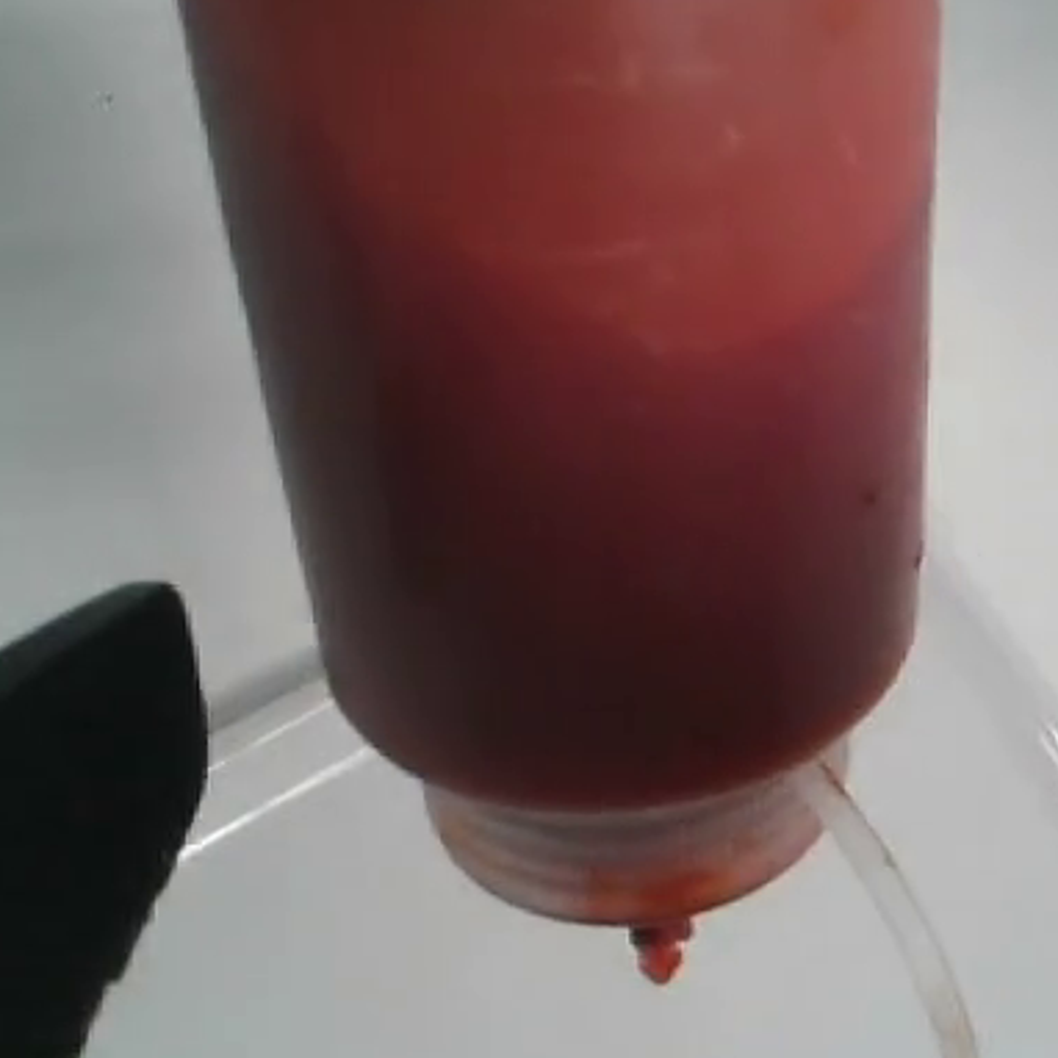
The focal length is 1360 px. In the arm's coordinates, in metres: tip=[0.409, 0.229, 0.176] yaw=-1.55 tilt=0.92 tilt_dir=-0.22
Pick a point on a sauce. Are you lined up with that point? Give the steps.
Sauce: pixel (624, 588)
Where the gripper would land if lowered vertically: (419, 988)
Gap right in the picture ≈ -0.018 m (measured in the arm's xy plane; from this camera angle, the point appears right of the landing spot)
Gap up in the picture ≈ 0.003 m
Picture right, in the arm's axes = (cos(yaw), sin(yaw)) = (cos(-1.55), sin(-1.55)) = (0.021, -1.000)
Picture up, in the arm's axes = (-sin(yaw), cos(yaw)) = (1.000, 0.021)
Move = gap right · picture right + gap up · picture up = -0.018 · (0.021, -1.000) + 0.003 · (1.000, 0.021) = (0.003, 0.018) m
Goal = tip + move = (0.409, 0.229) + (0.003, 0.018) = (0.412, 0.247) m
Length of the move = √(0.003² + 0.018²) = 0.018 m
Lined up (within 0.02 m)? 0.018 < 0.02, so yes
